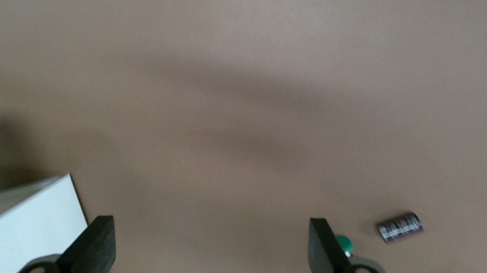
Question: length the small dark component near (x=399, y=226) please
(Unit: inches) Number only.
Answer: 2.5

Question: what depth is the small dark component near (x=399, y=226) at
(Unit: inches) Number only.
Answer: 20.0

